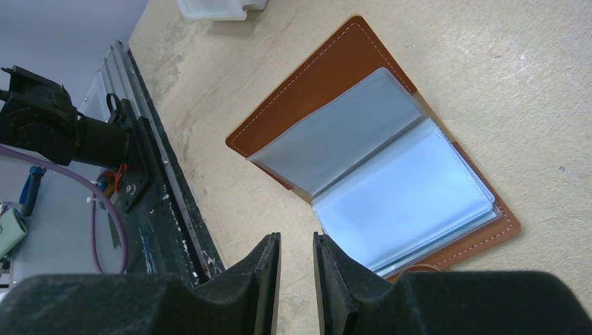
**the depth at the surface at (528, 160), in mm? No need to be exact. Don't use digits.**
One hundred fifty-four millimetres

**Are the camera and the surface at (60, 106) separated by more than 700 millimetres?**
No

**Estimate how far the surface at (48, 260) lies from the surface at (474, 99) in the physical scene. [mm] No need to be exact. Don't use digits.**
Seven hundred thirty-four millimetres

**The surface at (255, 264) nearer to the lens than the surface at (48, 260)?**
Yes

**Which has the lower depth value, the surface at (341, 271) or the surface at (474, 99)?**
The surface at (341, 271)

